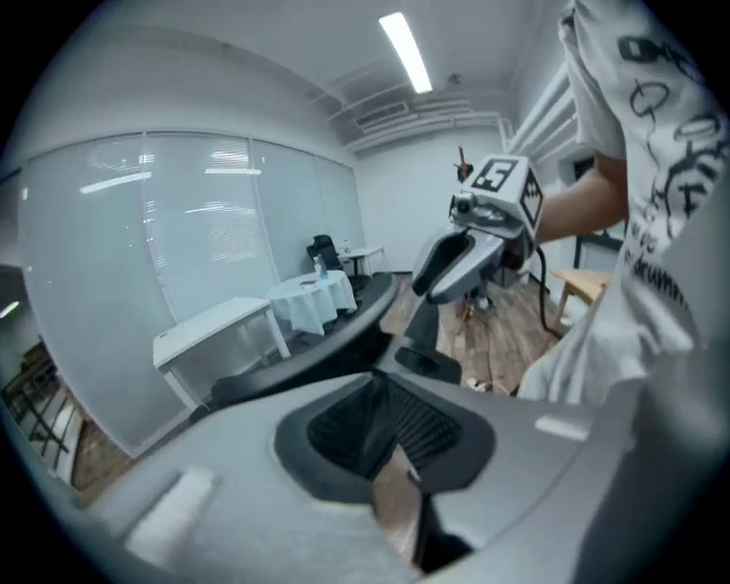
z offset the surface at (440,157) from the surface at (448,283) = 2.62 meters.
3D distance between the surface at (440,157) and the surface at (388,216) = 1.65 meters.
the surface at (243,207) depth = 1.56 meters.
